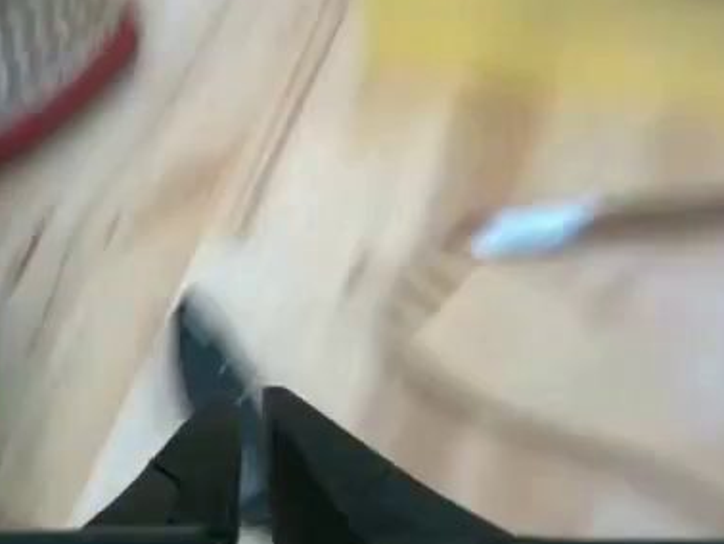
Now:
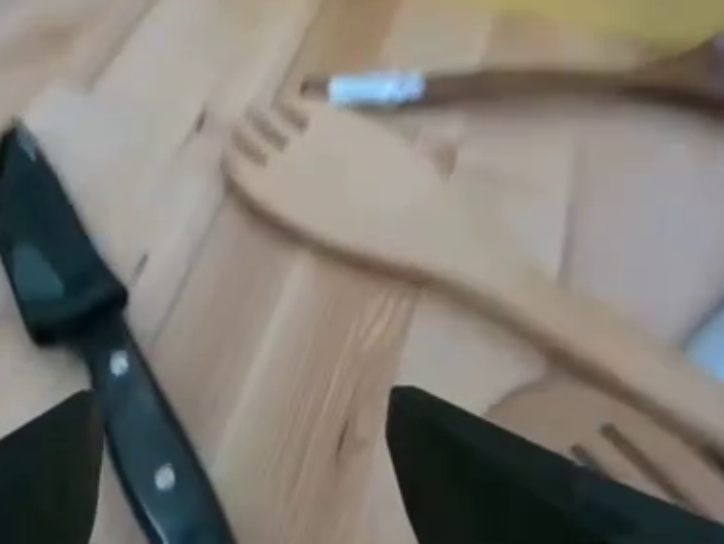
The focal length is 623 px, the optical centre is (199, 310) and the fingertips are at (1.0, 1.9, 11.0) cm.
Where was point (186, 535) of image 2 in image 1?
out of view
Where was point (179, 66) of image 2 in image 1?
[324, 209]
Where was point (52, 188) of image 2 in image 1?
[229, 358]
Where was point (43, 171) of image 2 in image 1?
[220, 349]
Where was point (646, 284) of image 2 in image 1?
out of view
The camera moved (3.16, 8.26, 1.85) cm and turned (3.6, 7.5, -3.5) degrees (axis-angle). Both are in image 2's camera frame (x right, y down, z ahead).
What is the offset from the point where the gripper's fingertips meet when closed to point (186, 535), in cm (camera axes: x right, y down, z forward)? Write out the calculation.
Match in image 1: out of view, so can't triangulate
Depth by eye ≈ 16.5 cm
Right of the camera = (x - centre x) * depth / focal length = (186 - 199) * 16.5 / 623 = -0.3 cm
Down from the camera = (y - centre y) * depth / focal length = (535 - 310) * 16.5 / 623 = 6.0 cm
Offset = (right, down, depth) - fingertips = (-0.3, 6.0, 16.5) - (1.0, 1.9, 11.0) = (-1.3, 4.1, 5.5) cm
Would closing now pinch that exact spot? no
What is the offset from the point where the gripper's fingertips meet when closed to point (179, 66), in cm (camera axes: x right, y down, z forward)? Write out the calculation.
Match in image 1: (324, 209)
Lens distortion: small
Corrected for the turn = (324, 209) rotated by (-3.6, -7.5, 3.5) degrees = (245, 255)
Disparity in y = 255 - 66 = 189 px
Pixels from centre = 255 - 310 = -55 px
Depth = (focal length * move down - pixels from centre * move ahead) / disparity = (623 * 8.26 - (-55) * 1.85) / 189 = (5145.98 - (-101.75)) / 189 = 5247.73 / 189 = 27.8 cm
Right of the camera = (x - centre x) * depth / focal length = (179 - 199) * 27.8 / 623 = -0.9 cm
Down from the camera = (y - centre y) * depth / focal length = (66 - 310) * 27.8 / 623 = -10.9 cm
Offset = (right, down, depth) - fingertips = (-0.9, -10.9, 27.8) - (1.0, 1.9, 11.0) = (-1.9, -12.8, 16.8) cm
Would closing now pinch that exact spot? no
